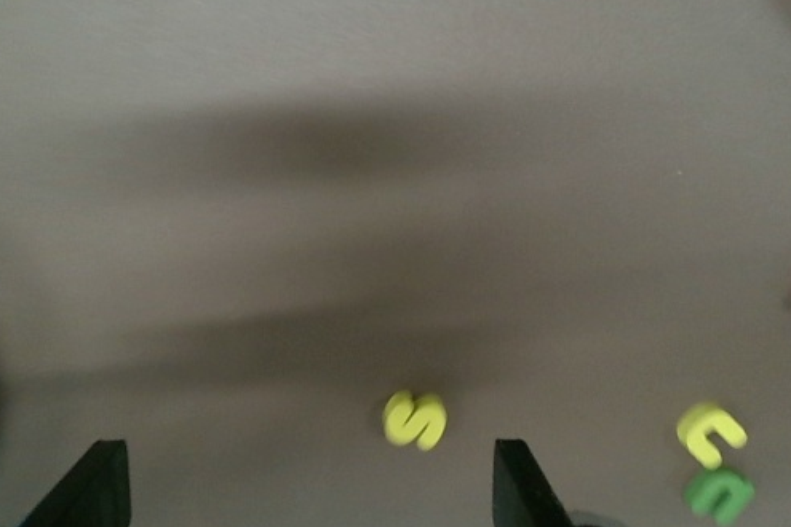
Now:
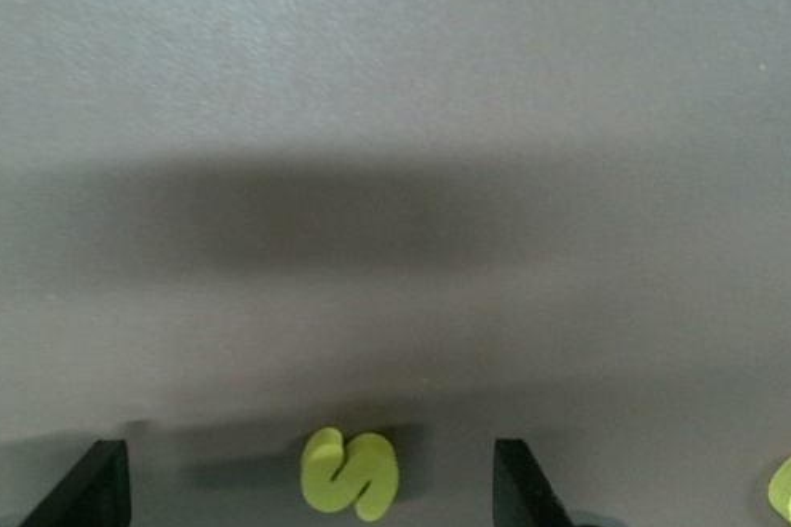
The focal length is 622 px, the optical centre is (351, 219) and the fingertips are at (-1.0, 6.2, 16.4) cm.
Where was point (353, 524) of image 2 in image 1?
[415, 453]
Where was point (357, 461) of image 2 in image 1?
[420, 411]
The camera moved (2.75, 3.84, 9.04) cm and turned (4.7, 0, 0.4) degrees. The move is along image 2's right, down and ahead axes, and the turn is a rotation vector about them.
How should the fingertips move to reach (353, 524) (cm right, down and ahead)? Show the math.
Same point in image 1: (415, 453)
Lens distortion: small
Corrected for the turn = (415, 453) rotated by (-4.7, 0, -0.4) degrees = (419, 513)
Parallax in x = 419 - 353 = 66 px
Pixels from centre = 419 - 351 = 68 px
Depth = (focal length * move right - pixels from centre * move ahead) / parallax = (622 * 2.75 - 68 * 9.04) / 66 = (1710.5 - 614.72) / 66 = 1095.78 / 66 = 16.6 cm
Right of the camera = (x - centre x) * depth / focal length = (353 - 351) * 16.6 / 622 = 0.1 cm
Down from the camera = (y - centre y) * depth / focal length = (524 - 219) * 16.6 / 622 = 8.1 cm
From the fingertips = (right, down, depth) - fingertips = (0.1, 8.1, 16.6) - (-1.0, 6.2, 16.4) = (1.1, 1.9, 0.2) cm
Between the fingers? no
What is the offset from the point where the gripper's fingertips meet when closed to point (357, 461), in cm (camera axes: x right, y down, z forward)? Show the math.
Same point in image 1: (420, 411)
Lens distortion: small
Corrected for the turn = (420, 411) rotated by (-4.7, 0, -0.4) degrees = (424, 468)
Parallax in x = 424 - 357 = 67 px
Pixels from centre = 424 - 351 = 73 px
Depth = (focal length * move right - pixels from centre * move ahead) / parallax = (622 * 2.75 - 73 * 9.04) / 67 = (1710.5 - 659.92) / 67 = 1050.58 / 67 = 15.7 cm
Right of the camera = (x - centre x) * depth / focal length = (357 - 351) * 15.7 / 622 = 0.2 cm
Down from the camera = (y - centre y) * depth / focal length = (461 - 219) * 15.7 / 622 = 6.1 cm
From the fingertips = (right, down, depth) - fingertips = (0.2, 6.1, 15.7) - (-1.0, 6.2, 16.4) = (1.2, -0.1, -0.7) cm
Between the fingers? yes
